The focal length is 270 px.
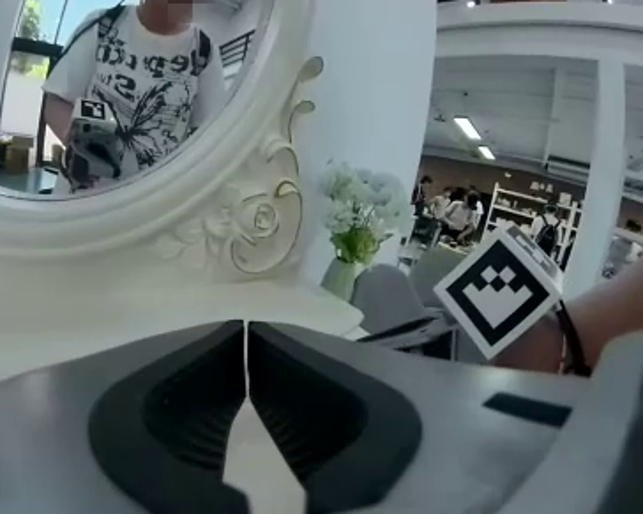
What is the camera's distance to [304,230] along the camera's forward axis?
0.420 metres

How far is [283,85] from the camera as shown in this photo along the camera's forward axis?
0.886 feet

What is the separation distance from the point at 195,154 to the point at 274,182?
4.70 inches

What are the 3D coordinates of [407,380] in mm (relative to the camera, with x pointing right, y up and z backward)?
(25, -35, -77)

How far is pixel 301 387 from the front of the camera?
0.085m

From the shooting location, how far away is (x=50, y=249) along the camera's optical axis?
157 millimetres

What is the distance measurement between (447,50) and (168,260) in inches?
120.28

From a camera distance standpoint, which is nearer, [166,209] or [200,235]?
[166,209]

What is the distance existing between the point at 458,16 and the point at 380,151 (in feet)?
8.790

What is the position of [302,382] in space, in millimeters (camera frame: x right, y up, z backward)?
(-5, -39, -84)

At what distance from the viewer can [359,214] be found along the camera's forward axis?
37.8 cm

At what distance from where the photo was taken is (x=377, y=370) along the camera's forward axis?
0.269 ft

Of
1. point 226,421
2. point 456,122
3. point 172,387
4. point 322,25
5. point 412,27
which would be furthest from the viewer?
point 456,122

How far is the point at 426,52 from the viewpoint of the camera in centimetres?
65.2

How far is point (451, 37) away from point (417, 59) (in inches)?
92.09

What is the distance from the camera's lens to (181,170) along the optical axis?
22.0 centimetres

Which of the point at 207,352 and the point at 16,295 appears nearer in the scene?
the point at 207,352

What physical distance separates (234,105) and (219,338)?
25.2cm

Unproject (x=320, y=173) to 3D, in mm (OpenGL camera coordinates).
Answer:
(2, 130, -412)

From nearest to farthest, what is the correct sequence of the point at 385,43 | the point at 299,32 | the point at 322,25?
1. the point at 299,32
2. the point at 322,25
3. the point at 385,43

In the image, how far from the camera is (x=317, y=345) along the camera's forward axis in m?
0.096

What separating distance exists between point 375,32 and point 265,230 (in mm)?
455

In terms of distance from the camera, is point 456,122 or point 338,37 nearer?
point 338,37
